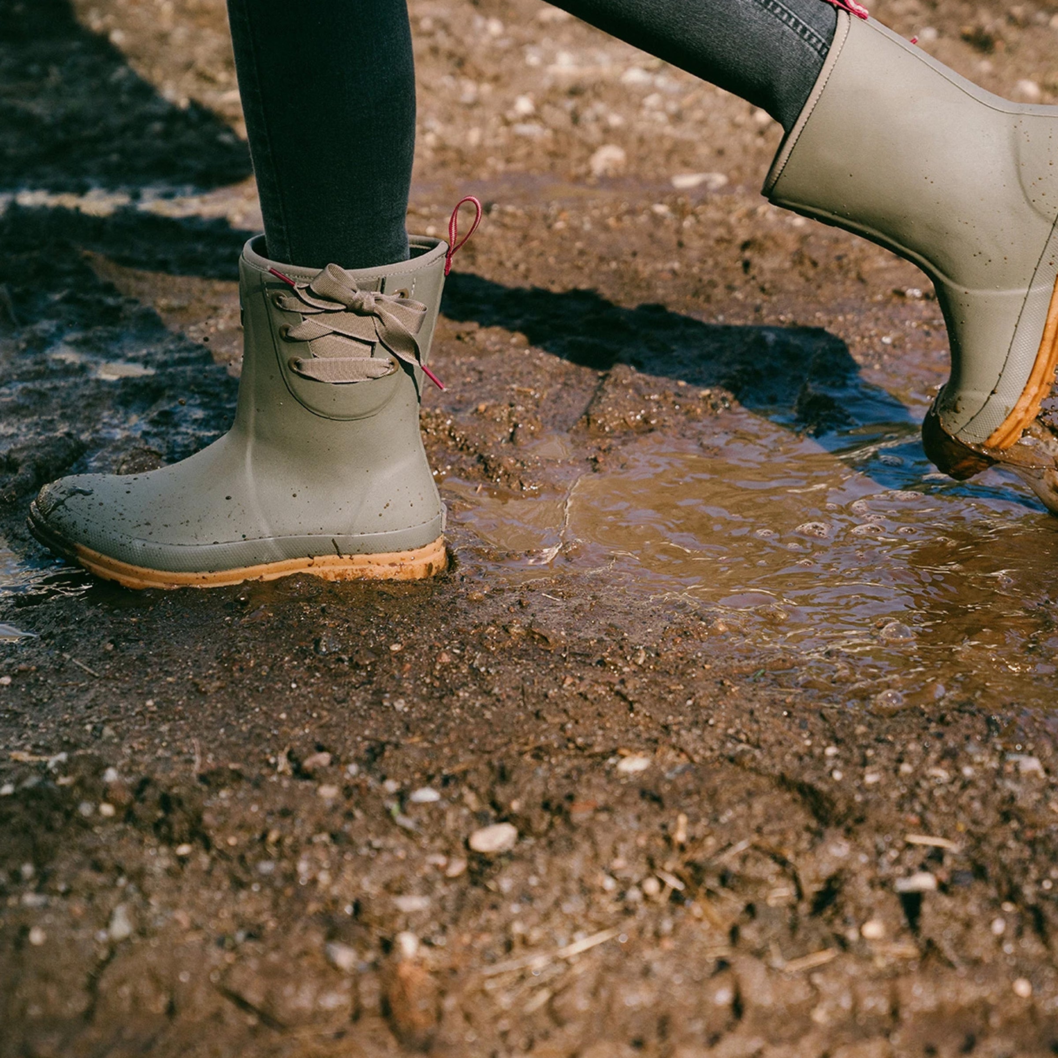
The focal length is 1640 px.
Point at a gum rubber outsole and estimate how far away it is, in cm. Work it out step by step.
Position in the image: (258, 572)
Edges: (30, 528), (442, 569)
Size in pixels = √((442 - 30)² + (569 - 528)²) = 414 px
Physical size ≈ 28.9 cm
Distance from the camera = focal length × physical size / size in pixels = 1640 × 28.9 / 414 = 114.5 cm
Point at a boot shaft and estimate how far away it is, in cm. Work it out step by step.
Position in the image: (315, 399)
Edges: (237, 411), (442, 284)
Size in pixels = √((442 - 237)² + (411 - 284)²) = 241 px
Physical size ≈ 15.9 cm
Distance from the camera = focal length × physical size / size in pixels = 1640 × 15.9 / 241 = 108.2 cm
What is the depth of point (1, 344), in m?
1.505
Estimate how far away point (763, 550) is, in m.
1.195
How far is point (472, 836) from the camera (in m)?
0.934
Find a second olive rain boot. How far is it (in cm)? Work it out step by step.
Position in the image: (287, 445)
Edges: (125, 585), (448, 258)
Size in pixels = √((448 - 125)² + (585 - 258)²) = 460 px
Physical size ≈ 31.4 cm
Distance from the camera = focal length × physical size / size in pixels = 1640 × 31.4 / 460 = 111.9 cm
